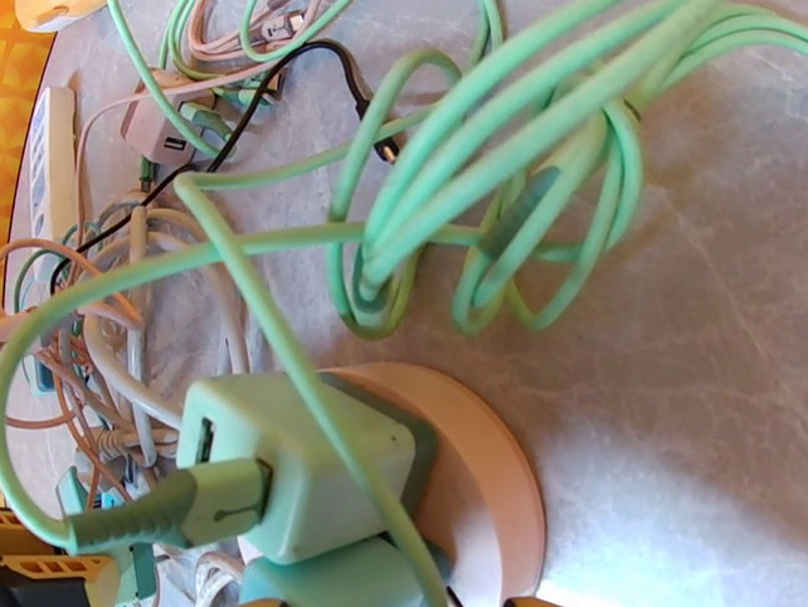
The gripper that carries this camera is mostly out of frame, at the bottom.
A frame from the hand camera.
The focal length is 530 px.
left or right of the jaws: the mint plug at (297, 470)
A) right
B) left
B
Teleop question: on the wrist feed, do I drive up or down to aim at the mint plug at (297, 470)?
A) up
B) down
A
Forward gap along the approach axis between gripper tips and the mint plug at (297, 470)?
0.010 m
